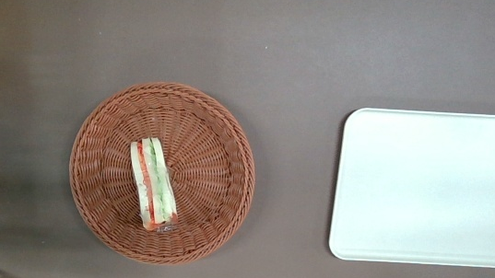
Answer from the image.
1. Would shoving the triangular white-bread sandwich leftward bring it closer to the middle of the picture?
No.
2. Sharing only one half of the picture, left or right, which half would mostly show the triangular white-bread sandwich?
Left.
